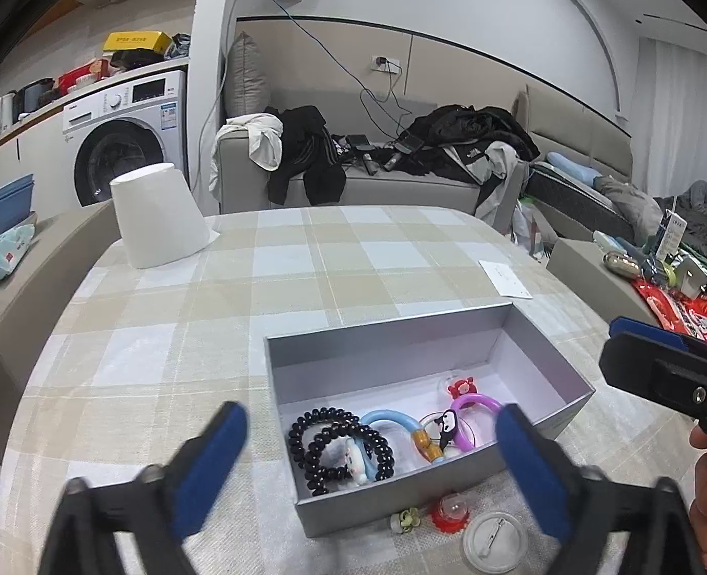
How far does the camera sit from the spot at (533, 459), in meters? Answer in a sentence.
From the lens, the spot at (533, 459) is about 0.070 m away.
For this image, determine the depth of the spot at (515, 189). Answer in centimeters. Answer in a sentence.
The spot at (515, 189) is at a depth of 132.7 cm.
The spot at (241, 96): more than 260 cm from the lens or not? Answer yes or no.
no
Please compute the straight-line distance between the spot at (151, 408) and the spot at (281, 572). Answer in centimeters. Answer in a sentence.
The distance separating the spot at (151, 408) and the spot at (281, 572) is roughly 14.7 cm.
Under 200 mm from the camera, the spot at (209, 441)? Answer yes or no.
yes
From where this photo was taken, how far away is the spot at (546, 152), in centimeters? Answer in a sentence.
The depth of the spot at (546, 152) is 188.9 cm.
